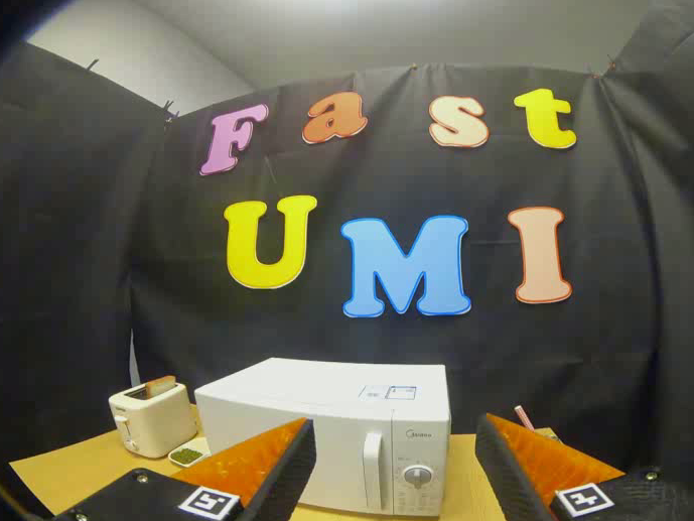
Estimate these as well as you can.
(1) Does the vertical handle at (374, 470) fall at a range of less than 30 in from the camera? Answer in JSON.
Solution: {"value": true}
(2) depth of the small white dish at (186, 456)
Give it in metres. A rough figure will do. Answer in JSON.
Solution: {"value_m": 0.55}
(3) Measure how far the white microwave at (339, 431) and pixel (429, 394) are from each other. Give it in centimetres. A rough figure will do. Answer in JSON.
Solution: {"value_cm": 15}
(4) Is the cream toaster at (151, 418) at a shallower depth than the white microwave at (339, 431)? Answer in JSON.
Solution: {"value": false}
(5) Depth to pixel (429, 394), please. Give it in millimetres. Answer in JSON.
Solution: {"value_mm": 440}
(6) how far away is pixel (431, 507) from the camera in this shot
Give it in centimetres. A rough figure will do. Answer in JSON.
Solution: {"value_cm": 34}
